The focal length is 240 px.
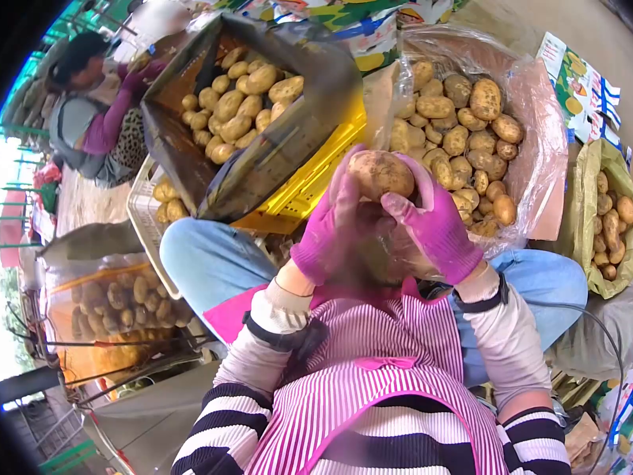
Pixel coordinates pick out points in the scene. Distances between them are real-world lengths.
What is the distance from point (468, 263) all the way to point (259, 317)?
26.1 cm

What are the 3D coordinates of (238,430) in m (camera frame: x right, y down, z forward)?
(-0.083, 0.184, 0.173)

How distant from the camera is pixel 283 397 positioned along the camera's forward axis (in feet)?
0.86

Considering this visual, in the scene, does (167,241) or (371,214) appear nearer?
(371,214)

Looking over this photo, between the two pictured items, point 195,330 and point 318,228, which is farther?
point 195,330

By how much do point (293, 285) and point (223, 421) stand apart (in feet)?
0.61

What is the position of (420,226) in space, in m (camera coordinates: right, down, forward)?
(0.108, -0.012, 0.236)

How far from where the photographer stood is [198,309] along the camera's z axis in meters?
0.36

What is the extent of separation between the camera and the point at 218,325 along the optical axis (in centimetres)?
37.6

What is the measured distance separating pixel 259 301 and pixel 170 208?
714 mm

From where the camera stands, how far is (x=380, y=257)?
75.9cm

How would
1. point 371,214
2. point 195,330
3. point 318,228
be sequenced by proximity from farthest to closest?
point 195,330 > point 371,214 > point 318,228

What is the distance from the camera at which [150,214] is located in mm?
855

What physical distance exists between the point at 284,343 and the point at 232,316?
0.12 m

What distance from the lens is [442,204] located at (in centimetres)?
23.7

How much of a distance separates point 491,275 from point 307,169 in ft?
1.51

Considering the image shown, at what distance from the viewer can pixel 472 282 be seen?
22.8 centimetres

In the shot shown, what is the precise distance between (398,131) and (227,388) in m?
0.65

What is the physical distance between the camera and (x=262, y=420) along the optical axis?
0.20 meters

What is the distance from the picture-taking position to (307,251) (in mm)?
275

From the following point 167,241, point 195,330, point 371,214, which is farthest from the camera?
point 195,330

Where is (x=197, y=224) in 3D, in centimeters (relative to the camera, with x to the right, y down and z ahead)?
(-20.4, -2.5, 38.0)
